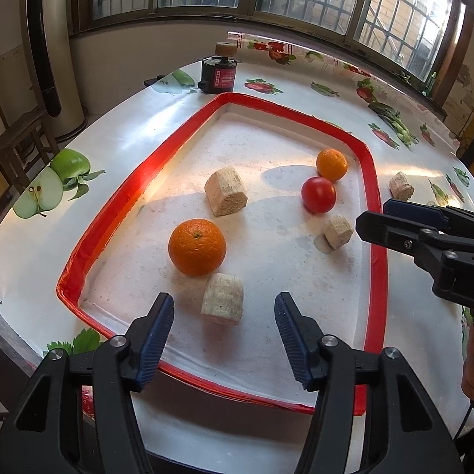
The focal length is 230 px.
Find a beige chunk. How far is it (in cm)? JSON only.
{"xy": [223, 188], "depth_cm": 16.1}
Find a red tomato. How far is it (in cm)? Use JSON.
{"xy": [318, 193], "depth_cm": 17.4}
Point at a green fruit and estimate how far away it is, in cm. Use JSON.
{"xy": [69, 163], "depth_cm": 18.1}
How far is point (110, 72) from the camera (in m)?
1.217
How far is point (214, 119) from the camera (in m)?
0.253
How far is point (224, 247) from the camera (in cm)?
14.0
